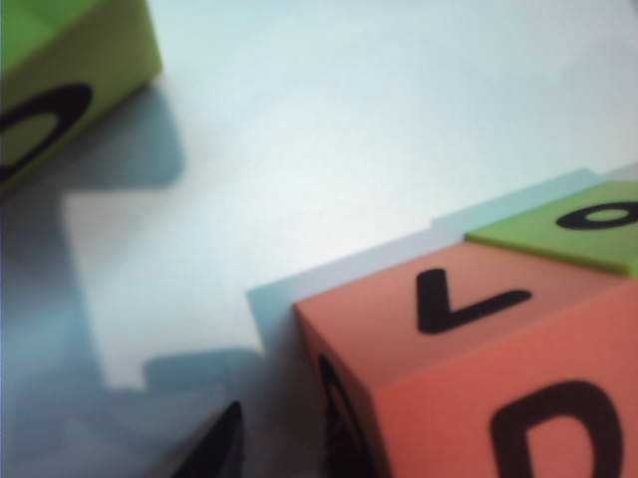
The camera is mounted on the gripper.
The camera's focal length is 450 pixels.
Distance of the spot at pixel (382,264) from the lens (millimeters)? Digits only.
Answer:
120
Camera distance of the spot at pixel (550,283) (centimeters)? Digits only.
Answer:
8.6
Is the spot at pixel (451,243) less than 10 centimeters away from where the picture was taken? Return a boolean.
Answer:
False
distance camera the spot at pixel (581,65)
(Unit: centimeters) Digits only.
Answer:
13.0
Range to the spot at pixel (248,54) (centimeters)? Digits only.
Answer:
10.3
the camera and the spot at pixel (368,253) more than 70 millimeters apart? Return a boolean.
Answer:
True
